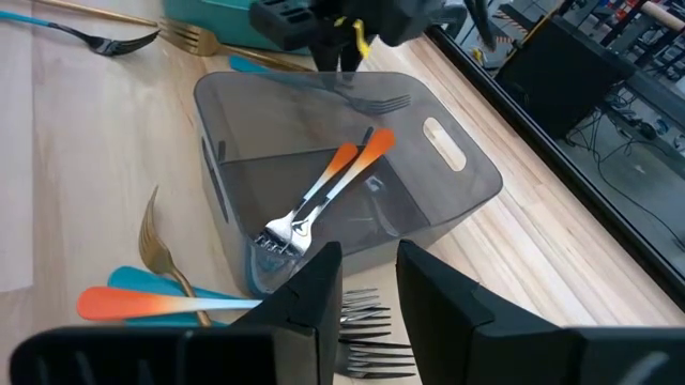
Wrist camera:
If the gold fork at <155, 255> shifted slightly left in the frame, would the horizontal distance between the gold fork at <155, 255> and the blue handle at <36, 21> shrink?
Yes.
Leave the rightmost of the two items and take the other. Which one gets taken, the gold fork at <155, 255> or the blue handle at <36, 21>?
The blue handle.
